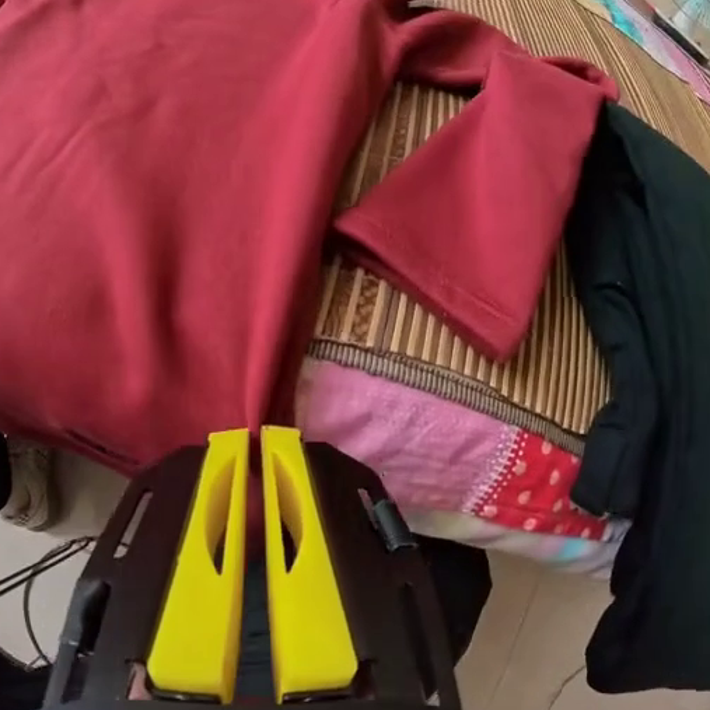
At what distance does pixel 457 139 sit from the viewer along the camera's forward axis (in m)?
0.258

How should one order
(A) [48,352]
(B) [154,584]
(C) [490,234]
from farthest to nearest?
1. (C) [490,234]
2. (A) [48,352]
3. (B) [154,584]

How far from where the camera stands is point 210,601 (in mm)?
58

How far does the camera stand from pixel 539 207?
0.738 feet

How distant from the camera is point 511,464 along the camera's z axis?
22.5 cm

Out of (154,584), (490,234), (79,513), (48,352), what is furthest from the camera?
(79,513)

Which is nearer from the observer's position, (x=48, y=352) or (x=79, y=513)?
(x=48, y=352)

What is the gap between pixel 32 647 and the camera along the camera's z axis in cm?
53.3

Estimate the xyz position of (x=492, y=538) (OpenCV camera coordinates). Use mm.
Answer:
(98, 116, 243)

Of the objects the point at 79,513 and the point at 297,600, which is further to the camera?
the point at 79,513

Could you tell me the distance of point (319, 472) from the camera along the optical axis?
0.098 meters

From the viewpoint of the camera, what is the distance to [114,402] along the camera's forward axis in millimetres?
174

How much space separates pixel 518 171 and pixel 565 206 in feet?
0.112

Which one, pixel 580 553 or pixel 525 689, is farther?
pixel 525 689

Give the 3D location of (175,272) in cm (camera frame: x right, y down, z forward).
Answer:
(-9.0, -4.6, 19.0)

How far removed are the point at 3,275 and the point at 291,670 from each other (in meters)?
0.237

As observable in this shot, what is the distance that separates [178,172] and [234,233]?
0.056 metres

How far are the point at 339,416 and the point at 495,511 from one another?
0.121m

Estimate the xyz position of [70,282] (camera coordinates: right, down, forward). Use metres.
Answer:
(-0.144, -0.046, 0.171)

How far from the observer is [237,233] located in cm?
20.4

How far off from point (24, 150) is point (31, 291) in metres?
0.112

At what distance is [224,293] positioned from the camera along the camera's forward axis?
0.625 ft

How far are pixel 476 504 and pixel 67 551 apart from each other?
867 millimetres
